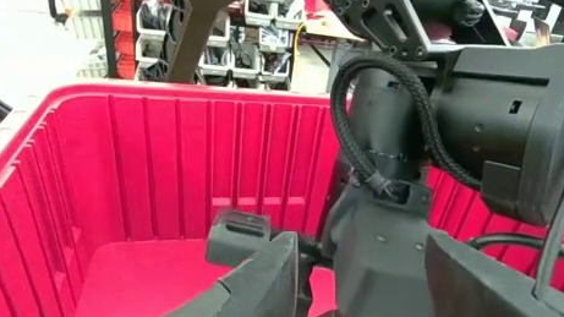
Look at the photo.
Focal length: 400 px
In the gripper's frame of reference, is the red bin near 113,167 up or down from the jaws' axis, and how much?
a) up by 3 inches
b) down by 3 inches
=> b)
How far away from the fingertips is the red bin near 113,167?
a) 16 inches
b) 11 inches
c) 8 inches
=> a)
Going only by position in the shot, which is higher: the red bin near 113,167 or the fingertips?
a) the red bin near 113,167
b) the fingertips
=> a)
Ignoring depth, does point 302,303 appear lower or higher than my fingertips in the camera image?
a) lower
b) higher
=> a)
